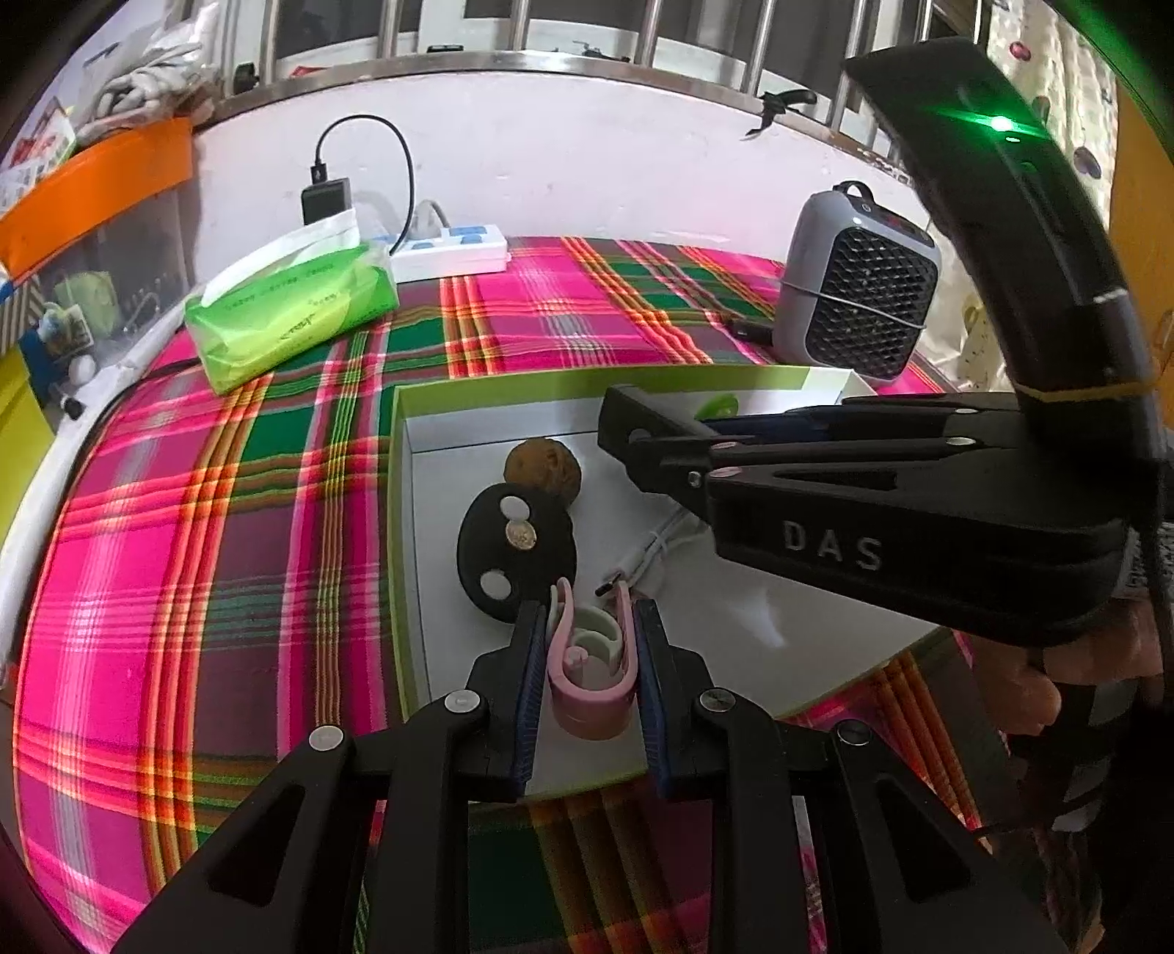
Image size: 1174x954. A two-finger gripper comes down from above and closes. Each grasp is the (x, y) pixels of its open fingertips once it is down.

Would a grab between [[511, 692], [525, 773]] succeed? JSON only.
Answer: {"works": false, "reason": "misses"}

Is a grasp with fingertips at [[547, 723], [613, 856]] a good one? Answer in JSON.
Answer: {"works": true}

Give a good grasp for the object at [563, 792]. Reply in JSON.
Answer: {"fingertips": [[570, 749], [589, 834]]}

